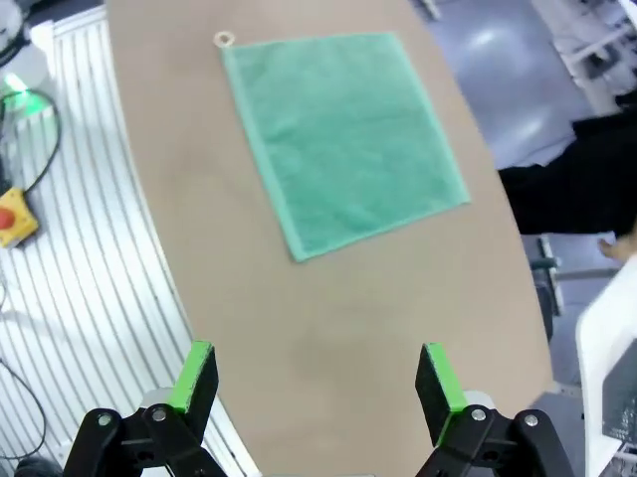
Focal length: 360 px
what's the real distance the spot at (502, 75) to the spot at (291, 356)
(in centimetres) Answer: 234 centimetres
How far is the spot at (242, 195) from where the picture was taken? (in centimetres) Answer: 47 centimetres
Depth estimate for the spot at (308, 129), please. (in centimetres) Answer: 51 centimetres
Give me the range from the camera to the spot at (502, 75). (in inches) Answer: 78 inches
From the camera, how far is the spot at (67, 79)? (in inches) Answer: 21 inches
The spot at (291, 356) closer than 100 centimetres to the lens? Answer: yes
